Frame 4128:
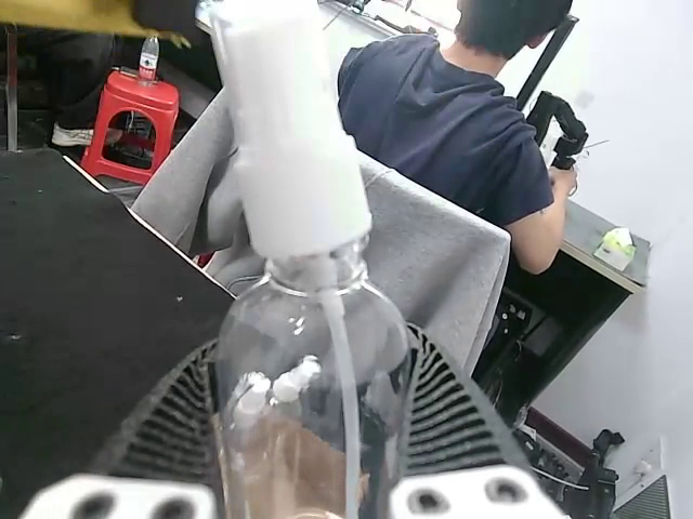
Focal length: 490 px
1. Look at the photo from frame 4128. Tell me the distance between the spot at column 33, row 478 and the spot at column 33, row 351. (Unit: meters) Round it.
0.12 m
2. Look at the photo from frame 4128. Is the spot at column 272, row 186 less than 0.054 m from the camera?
no
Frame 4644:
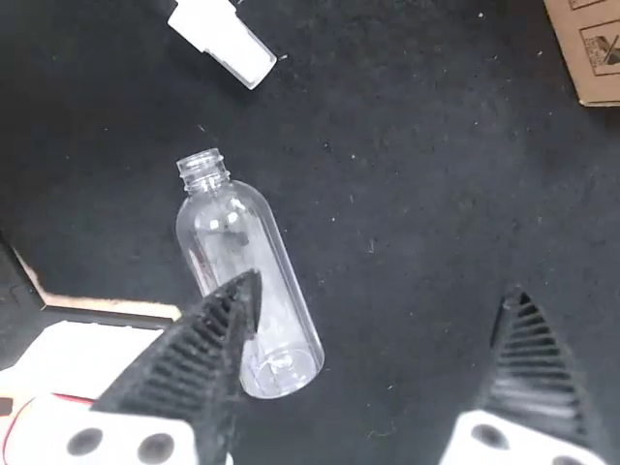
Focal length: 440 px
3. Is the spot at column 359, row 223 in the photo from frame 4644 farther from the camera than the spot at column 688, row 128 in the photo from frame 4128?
no
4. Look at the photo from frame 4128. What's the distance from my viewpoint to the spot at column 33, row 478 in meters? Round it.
0.35 m
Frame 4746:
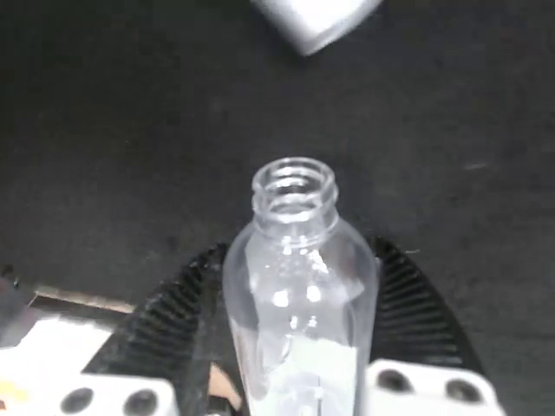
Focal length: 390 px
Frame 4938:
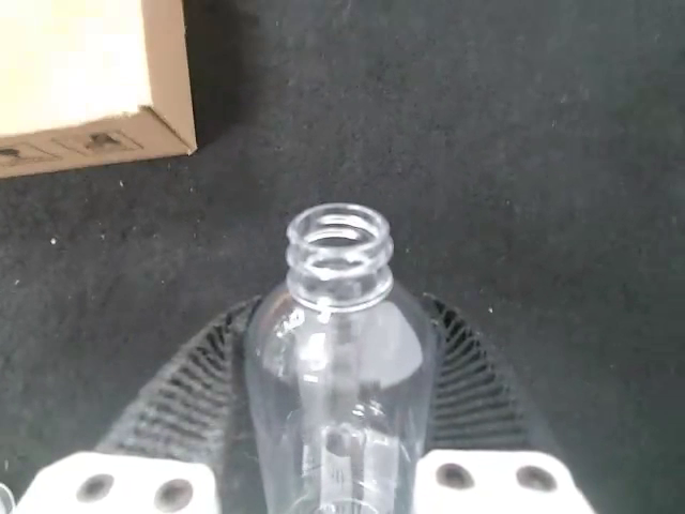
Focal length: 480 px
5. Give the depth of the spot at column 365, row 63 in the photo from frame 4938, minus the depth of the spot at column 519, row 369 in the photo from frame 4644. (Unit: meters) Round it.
0.11 m
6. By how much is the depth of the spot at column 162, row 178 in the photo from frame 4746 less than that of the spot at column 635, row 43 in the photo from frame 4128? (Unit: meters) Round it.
1.75 m
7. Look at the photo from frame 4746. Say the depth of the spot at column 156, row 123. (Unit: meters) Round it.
0.11 m
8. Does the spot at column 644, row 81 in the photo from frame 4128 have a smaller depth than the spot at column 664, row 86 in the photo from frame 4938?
no
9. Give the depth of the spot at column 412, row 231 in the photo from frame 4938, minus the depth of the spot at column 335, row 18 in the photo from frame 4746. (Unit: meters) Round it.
0.12 m
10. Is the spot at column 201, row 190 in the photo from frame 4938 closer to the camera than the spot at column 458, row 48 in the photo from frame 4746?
no
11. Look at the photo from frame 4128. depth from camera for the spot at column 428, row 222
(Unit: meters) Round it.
0.66 m
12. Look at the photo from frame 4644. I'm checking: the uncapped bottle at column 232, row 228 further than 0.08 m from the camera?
yes
